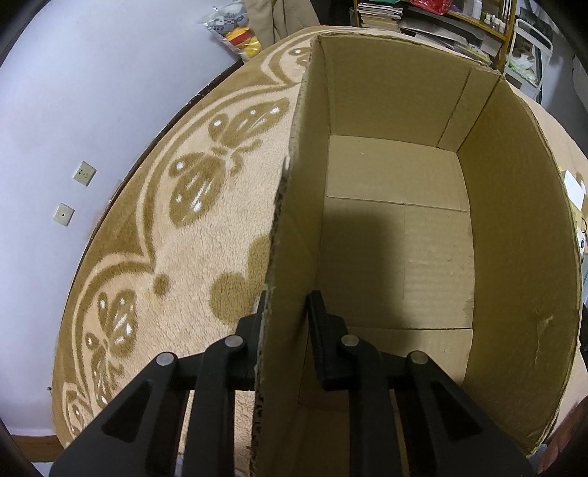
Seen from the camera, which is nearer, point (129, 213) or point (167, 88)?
point (129, 213)

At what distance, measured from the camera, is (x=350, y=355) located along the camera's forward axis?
0.069m

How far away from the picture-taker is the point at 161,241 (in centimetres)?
21.6

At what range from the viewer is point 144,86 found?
2.086 feet

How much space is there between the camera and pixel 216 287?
0.596 ft

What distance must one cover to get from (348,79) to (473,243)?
0.537ft

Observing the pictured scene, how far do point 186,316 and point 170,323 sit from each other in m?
0.021

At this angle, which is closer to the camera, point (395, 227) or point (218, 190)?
point (395, 227)

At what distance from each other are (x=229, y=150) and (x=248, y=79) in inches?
6.53

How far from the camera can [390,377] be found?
0.061m

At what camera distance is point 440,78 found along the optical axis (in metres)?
0.102

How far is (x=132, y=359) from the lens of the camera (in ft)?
0.574

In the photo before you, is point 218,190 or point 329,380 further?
point 218,190

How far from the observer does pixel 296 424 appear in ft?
0.419

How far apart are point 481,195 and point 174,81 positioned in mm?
1132

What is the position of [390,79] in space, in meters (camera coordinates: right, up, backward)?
(0.070, 0.115, -0.120)

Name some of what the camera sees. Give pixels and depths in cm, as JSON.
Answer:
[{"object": "empty cardboard box", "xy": [396, 227], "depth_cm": 16.2}]

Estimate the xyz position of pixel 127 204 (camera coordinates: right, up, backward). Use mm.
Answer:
(-230, 49, -256)
